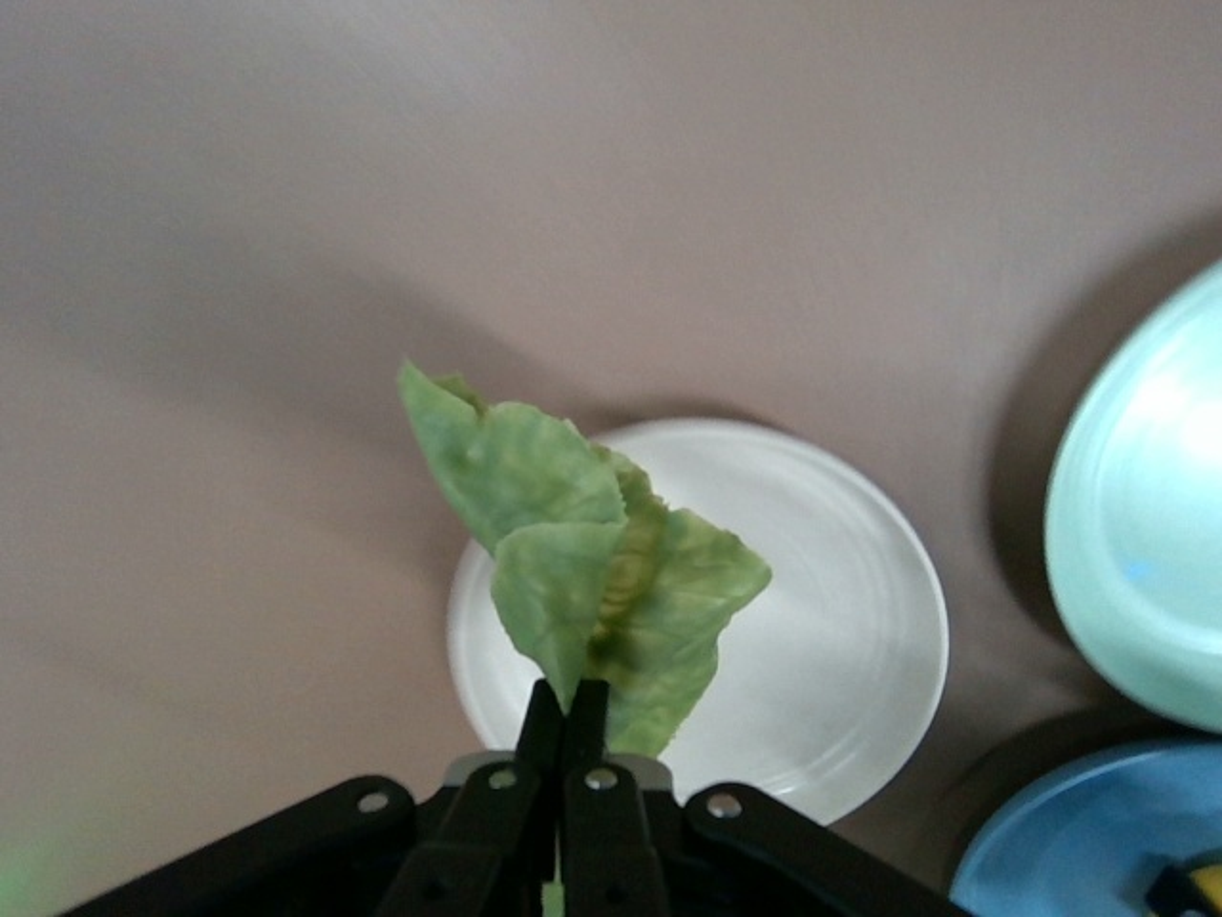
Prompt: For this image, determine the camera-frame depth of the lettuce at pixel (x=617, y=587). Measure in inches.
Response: Roughly 6.2in from the viewpoint.

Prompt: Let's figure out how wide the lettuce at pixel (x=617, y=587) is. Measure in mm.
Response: Somewhere near 41mm.

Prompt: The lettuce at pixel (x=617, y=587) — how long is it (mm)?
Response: close to 76mm

